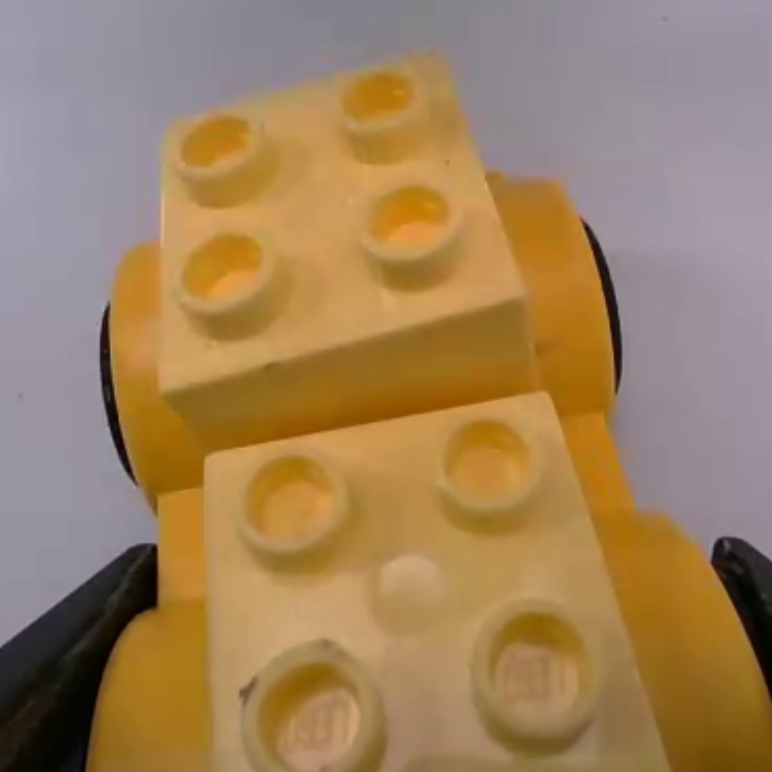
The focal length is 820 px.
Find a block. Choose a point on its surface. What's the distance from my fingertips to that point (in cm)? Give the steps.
Where the fingertips would meet: pixel (443, 589), depth ≈ 9.5 cm
Block: pixel (415, 614), depth ≈ 6.3 cm
Ahead = object depth − fingertip depth = 6.3 − 9.5 = -3.2 cm
Right of the fingertips ≈ -0.2 cm
Down from the fingertips ≈ -1.0 cm
Distance = √(ahead² + right² + down²) = √((-3.2)² + (-0.2)² + (-1.0)²) = 3.4 cm
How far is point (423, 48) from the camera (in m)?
0.168
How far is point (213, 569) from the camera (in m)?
0.066
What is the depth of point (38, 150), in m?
0.154
